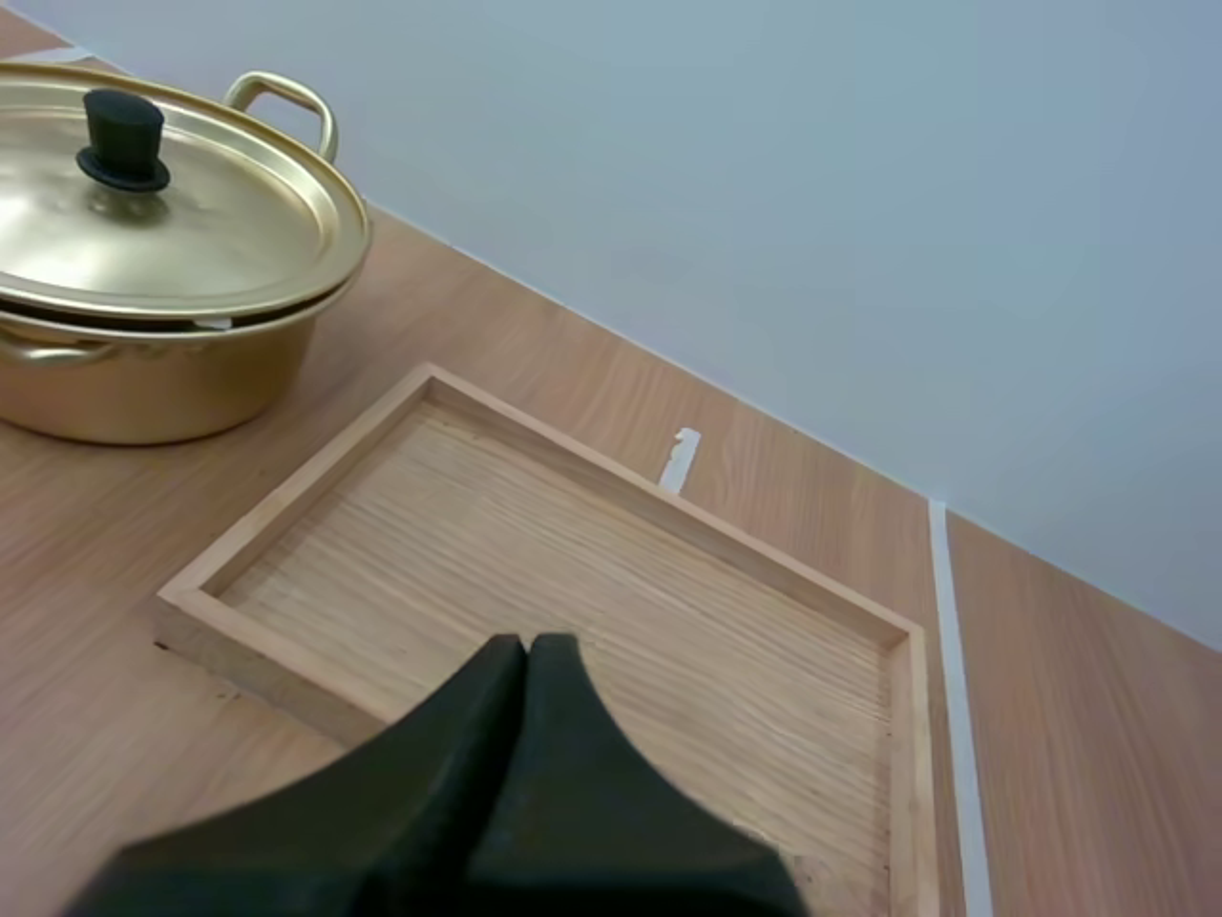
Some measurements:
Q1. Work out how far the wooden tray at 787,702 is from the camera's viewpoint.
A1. 29.9 centimeters

